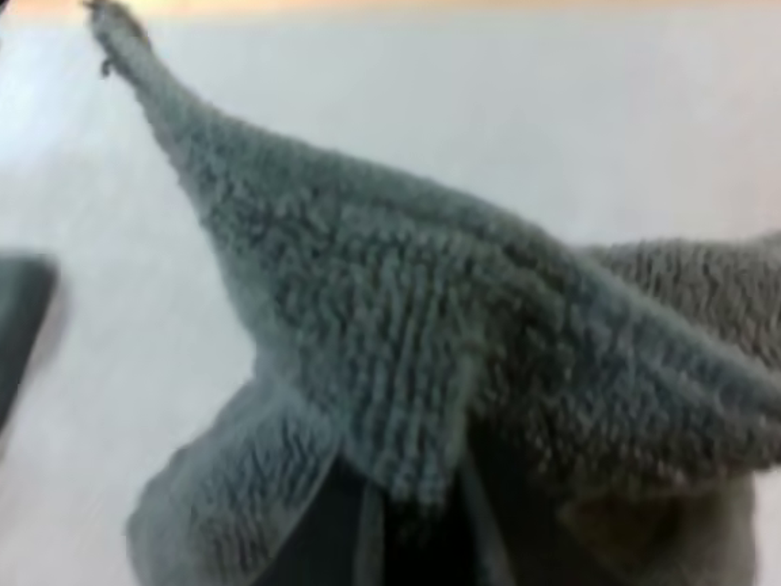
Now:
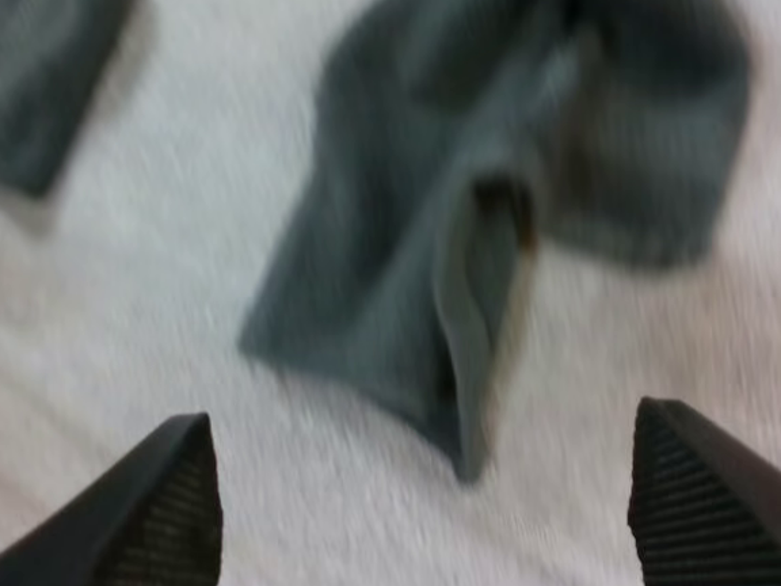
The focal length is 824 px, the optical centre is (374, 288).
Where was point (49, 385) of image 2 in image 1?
[11, 582]
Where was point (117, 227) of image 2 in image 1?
[53, 449]
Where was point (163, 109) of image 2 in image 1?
[81, 356]
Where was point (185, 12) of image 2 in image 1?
[91, 284]
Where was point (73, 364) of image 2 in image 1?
[28, 562]
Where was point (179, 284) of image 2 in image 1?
[103, 485]
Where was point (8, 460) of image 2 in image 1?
out of view
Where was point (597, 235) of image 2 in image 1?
hidden
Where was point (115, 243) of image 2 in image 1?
[53, 462]
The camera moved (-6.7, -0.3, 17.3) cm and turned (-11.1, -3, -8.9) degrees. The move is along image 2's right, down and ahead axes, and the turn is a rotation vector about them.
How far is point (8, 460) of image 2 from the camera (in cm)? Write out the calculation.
Same point in image 1: out of view, so can't triangulate
Estimated depth: about 47.0 cm
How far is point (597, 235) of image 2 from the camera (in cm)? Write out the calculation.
Same point in image 1: hidden, so can't triangulate
Estimated depth: about 35.2 cm
